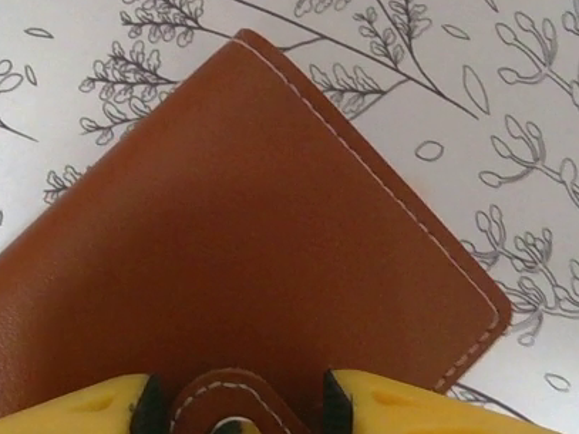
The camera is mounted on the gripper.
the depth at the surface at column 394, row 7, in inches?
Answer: 4.6 in.
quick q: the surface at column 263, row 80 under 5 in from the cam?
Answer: Yes.
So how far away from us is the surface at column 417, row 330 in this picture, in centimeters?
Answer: 10.2 cm.
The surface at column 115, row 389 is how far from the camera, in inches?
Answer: 3.2 in.
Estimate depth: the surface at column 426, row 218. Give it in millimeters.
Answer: 100 mm.
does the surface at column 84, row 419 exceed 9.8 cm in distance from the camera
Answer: No.
